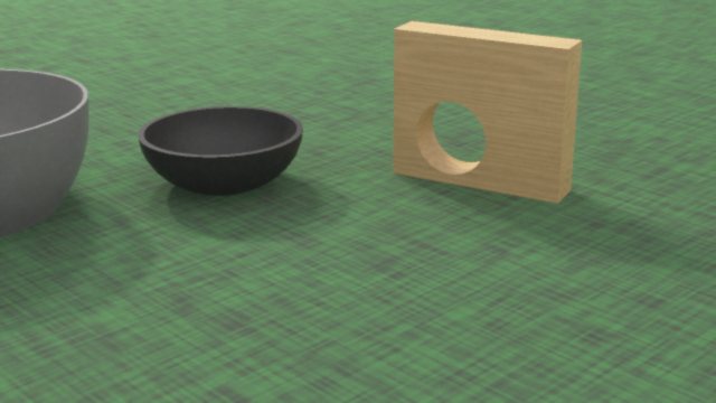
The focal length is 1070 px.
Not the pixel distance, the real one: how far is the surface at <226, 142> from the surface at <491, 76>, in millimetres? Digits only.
150
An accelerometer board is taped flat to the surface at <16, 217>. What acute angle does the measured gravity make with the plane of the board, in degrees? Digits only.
32
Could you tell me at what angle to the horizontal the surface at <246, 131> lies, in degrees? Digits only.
62
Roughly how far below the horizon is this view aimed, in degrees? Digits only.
22
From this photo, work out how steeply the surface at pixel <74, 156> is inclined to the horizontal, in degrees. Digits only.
75
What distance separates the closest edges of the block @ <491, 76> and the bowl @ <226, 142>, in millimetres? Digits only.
47
